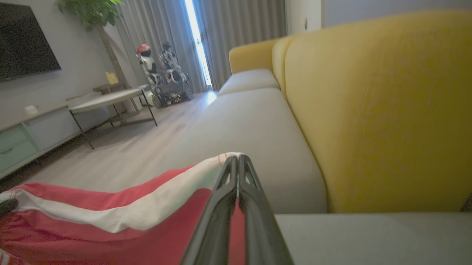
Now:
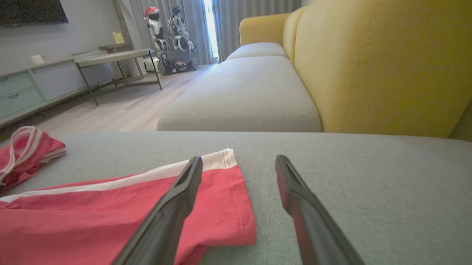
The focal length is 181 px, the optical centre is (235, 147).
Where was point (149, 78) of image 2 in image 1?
[145, 113]
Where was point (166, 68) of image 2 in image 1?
[161, 102]
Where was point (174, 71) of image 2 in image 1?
[169, 103]
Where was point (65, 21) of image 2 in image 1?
[58, 68]
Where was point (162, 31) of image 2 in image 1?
[154, 66]
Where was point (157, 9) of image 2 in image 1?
[148, 46]
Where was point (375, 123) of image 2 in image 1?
[387, 192]
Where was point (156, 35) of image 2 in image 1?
[149, 70]
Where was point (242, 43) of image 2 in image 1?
[232, 71]
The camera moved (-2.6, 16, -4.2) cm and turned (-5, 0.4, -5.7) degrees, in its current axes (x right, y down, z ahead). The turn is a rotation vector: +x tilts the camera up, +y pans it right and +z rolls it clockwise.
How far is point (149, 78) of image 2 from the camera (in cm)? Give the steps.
Match in image 1: (145, 113)
Lens distortion: small
Corrected for the turn = (145, 113) rotated by (5, -0.4, 5.7) degrees = (146, 87)
Disparity in y = 87 − 78 = 9 px, too small to triangulate
Depth by eye ≈ 299.4 cm
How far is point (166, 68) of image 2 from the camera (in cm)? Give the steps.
Match in image 1: (161, 102)
Lens distortion: small
Corrected for the turn = (161, 102) rotated by (5, -0.4, 5.7) degrees = (163, 77)
Disparity in y = 77 − 68 = 9 px, too small to triangulate
Depth by eye ≈ 305.3 cm
